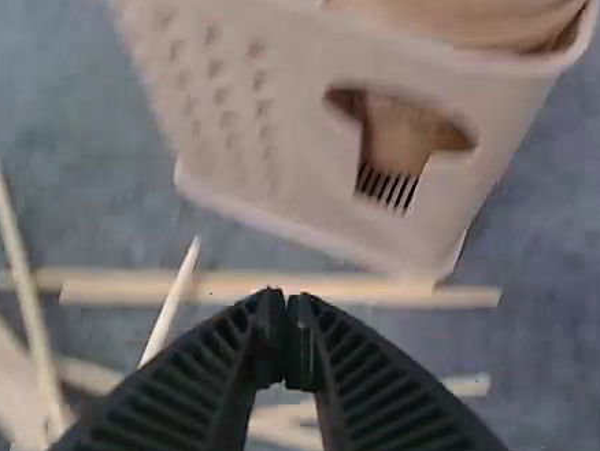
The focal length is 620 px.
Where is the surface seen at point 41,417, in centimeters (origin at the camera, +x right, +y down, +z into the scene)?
(-10.1, 7.5, 25.6)

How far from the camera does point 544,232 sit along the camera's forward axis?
287 millimetres

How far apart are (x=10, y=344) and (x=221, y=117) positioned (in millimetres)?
133

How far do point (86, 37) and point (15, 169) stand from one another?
8.4 centimetres

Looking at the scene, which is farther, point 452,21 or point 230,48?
point 230,48

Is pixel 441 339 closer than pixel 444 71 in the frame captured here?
No

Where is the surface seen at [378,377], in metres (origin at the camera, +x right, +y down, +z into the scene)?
(0.013, 0.024, 0.099)

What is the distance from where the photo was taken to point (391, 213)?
0.839ft

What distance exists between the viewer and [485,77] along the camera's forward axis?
15.7 centimetres

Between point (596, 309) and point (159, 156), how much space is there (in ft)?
0.705

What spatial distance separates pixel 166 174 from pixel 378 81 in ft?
0.490

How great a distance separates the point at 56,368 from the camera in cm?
26.4

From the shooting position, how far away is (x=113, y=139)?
307 mm

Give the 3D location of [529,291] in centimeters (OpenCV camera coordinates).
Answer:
(10.3, 3.0, 27.6)

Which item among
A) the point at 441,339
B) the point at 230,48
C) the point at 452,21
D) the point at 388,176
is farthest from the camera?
the point at 441,339

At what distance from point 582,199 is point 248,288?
0.166 m

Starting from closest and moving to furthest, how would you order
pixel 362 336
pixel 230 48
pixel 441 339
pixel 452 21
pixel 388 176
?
pixel 362 336 < pixel 452 21 < pixel 230 48 < pixel 388 176 < pixel 441 339

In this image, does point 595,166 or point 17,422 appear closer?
point 17,422

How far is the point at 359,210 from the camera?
26.1 centimetres

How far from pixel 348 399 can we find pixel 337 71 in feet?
0.367

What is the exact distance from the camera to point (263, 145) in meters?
0.239

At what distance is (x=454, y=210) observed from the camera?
239 millimetres

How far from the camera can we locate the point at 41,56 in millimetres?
328
